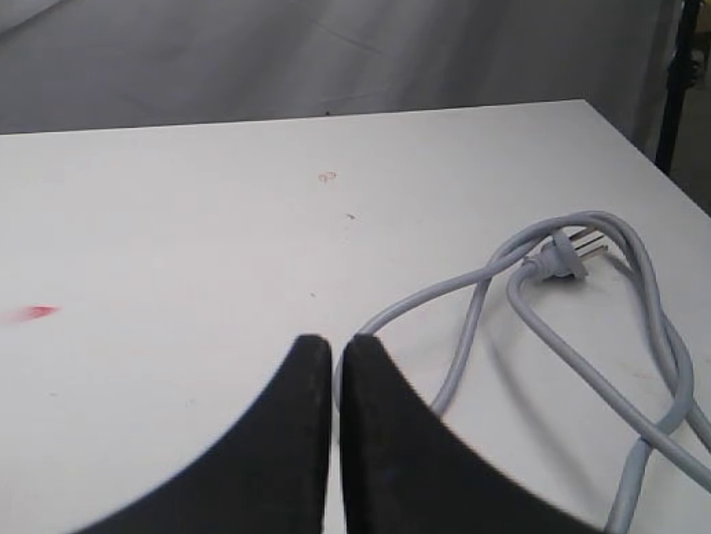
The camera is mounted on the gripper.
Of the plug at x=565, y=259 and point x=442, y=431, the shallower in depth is point x=442, y=431.
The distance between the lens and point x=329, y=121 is 0.67 meters.
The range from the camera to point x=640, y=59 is 1.01 meters.
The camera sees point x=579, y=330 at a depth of 0.41 meters.
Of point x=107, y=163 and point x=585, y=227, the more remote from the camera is point x=107, y=163.
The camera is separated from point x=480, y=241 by 0.49 meters.
